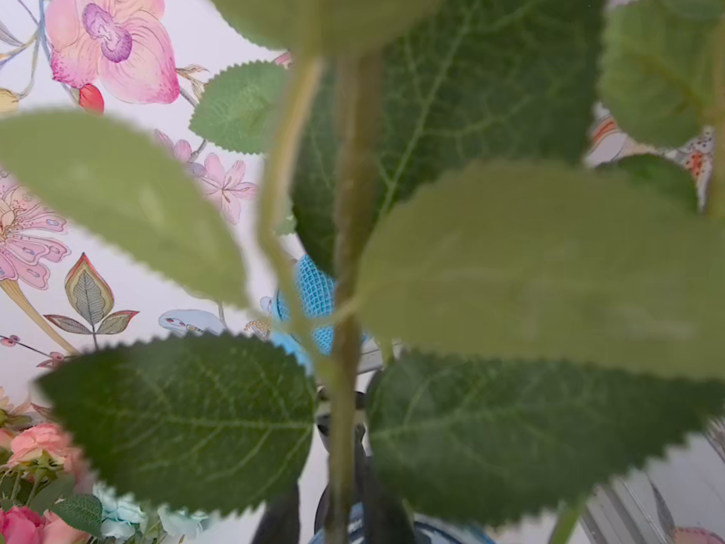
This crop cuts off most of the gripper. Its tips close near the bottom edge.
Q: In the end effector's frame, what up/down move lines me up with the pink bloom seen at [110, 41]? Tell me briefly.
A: Move the gripper 8.2 cm up.
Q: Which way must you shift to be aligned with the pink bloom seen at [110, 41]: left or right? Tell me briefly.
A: Left, I think.
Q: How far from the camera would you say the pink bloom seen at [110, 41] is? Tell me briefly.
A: 30.0 cm from the camera.
